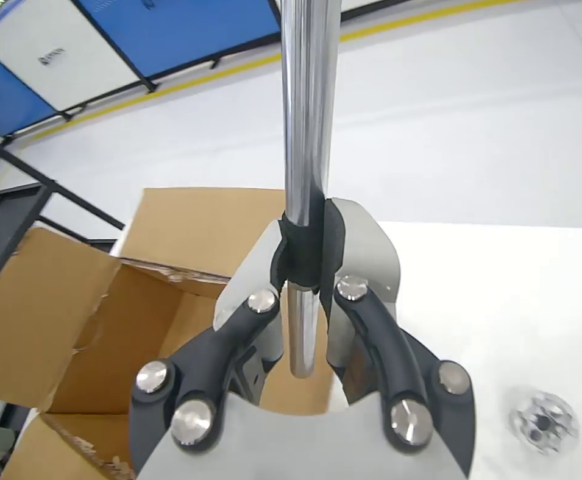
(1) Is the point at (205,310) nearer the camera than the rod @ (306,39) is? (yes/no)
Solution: No
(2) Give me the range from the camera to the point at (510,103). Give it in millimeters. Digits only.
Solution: 1151
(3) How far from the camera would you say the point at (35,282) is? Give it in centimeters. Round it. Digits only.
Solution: 42
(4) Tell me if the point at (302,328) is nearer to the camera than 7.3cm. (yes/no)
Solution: No
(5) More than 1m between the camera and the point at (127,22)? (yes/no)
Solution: Yes
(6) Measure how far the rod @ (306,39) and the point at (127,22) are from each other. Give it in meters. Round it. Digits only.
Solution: 2.80
